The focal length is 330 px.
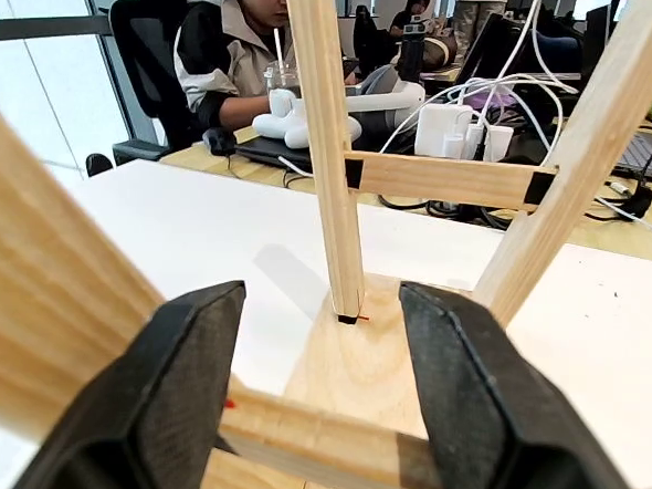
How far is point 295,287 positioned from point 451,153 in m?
0.349

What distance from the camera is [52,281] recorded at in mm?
67

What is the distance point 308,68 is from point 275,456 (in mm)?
175

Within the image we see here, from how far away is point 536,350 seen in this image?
0.253 meters

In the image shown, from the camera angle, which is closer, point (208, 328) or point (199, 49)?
point (208, 328)

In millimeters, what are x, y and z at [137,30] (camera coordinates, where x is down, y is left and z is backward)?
(-654, 579, -1078)

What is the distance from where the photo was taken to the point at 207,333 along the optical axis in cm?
7.2

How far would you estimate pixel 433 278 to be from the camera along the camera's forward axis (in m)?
0.326

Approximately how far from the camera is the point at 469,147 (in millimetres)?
505

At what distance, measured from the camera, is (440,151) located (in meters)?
0.550

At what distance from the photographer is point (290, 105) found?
2.091 ft

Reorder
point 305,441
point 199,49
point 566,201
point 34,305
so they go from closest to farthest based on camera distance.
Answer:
point 34,305, point 305,441, point 566,201, point 199,49

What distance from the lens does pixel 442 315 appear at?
7.0cm

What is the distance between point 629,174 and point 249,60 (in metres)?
0.973

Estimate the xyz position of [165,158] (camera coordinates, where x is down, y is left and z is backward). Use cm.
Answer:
(-15.6, 29.5, -62.8)

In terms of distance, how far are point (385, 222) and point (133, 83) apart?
108.6 cm

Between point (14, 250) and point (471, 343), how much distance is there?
8.7 cm

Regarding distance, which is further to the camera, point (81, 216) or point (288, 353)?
point (288, 353)

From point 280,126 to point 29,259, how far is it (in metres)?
0.594

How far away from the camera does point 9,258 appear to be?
0.062 metres

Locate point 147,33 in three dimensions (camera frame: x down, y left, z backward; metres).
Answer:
(-0.652, 0.556, -1.093)

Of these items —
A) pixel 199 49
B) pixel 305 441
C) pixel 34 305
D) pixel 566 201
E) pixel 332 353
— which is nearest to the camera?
pixel 34 305
